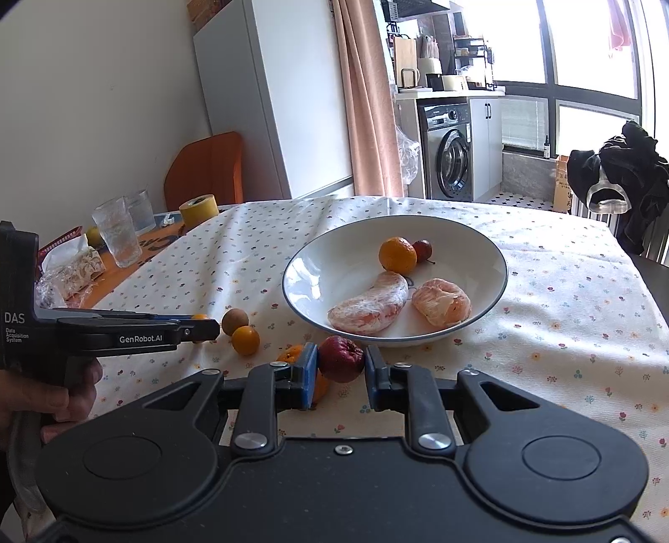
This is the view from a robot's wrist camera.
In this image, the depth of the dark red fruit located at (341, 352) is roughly 124 millimetres.
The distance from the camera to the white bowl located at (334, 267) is 336 millimetres.
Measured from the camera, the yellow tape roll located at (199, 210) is 576 millimetres away.
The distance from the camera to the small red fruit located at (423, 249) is 317 millimetres.
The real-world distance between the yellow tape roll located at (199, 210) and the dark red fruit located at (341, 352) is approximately 551 millimetres.
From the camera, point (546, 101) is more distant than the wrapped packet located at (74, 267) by 1389 millimetres.
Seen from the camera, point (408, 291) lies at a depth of 293 millimetres.
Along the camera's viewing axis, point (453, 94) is 1527 millimetres out.
